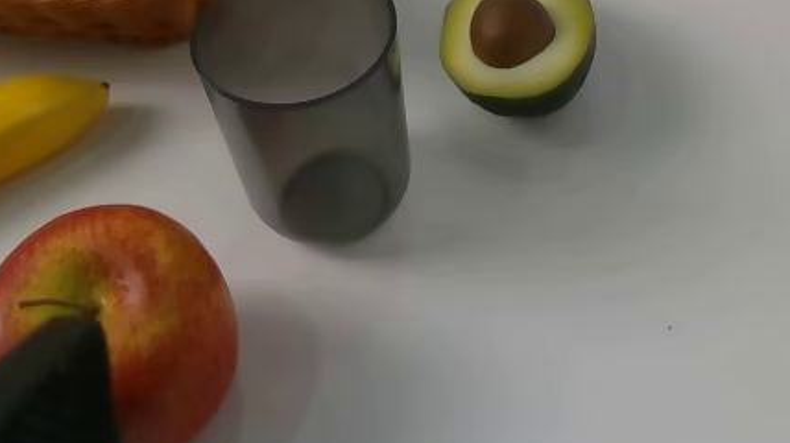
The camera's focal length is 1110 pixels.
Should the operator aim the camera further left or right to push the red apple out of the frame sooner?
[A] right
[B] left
A

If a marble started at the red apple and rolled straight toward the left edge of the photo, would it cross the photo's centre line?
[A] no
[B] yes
A

